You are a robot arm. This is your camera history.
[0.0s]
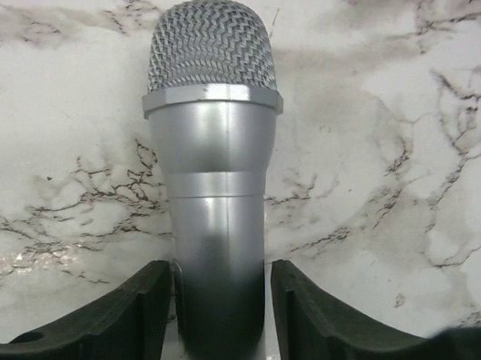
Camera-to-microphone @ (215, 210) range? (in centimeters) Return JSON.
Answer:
{"value_cm": 12.1}
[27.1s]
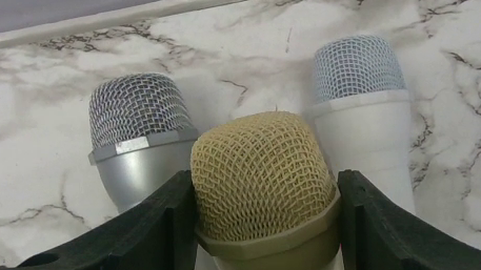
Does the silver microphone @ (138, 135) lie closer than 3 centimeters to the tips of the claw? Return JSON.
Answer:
{"value": false}
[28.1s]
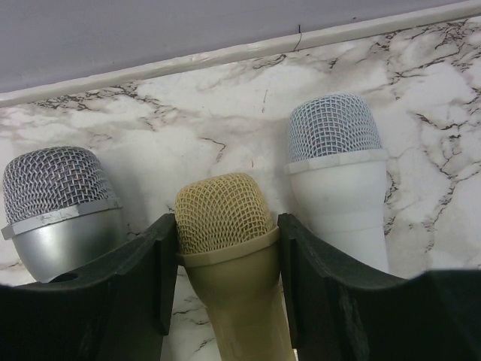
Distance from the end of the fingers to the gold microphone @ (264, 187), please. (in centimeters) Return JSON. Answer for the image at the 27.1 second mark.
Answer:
{"value_cm": 3.1}
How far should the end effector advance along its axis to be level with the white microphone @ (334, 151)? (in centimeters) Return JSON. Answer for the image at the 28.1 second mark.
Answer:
{"value_cm": 1.1}
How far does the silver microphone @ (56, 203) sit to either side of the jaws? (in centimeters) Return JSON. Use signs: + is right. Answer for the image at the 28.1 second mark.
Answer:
{"right_cm": -7.3}
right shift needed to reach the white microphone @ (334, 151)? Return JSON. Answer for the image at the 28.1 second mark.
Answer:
{"value": true}
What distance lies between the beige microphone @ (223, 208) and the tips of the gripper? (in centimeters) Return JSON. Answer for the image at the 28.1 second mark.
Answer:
{"value_cm": 2.9}
